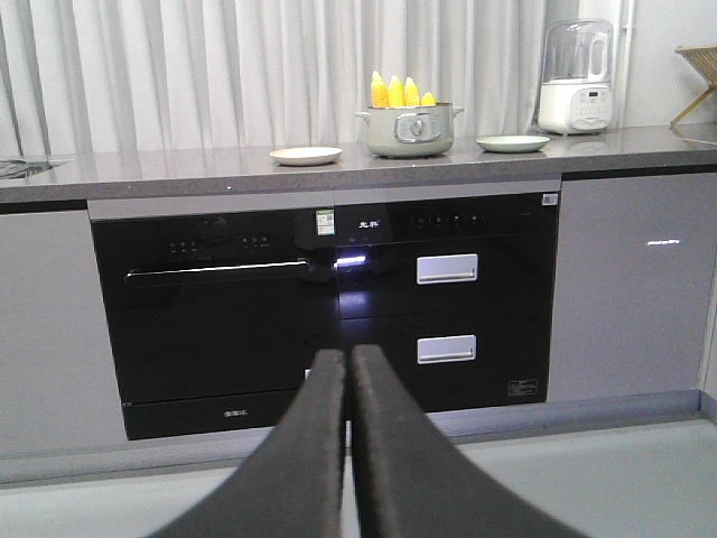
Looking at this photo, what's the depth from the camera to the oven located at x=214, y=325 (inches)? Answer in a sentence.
The z-distance from the camera to the oven located at x=214, y=325 is 56.4 in.

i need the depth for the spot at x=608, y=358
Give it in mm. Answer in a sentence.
The distance between the lens and the spot at x=608, y=358 is 1594 mm.

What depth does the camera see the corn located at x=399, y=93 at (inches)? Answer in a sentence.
From the viewpoint of this photo, the corn located at x=399, y=93 is 62.6 in away.

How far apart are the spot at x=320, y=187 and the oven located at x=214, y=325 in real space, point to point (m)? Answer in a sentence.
The direct distance between the spot at x=320, y=187 and the oven located at x=214, y=325 works out to 0.449 m.

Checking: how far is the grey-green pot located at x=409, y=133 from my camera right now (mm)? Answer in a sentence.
Seen from the camera, the grey-green pot located at x=409, y=133 lies at a depth of 1430 mm.

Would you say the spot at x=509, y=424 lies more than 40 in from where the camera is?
yes

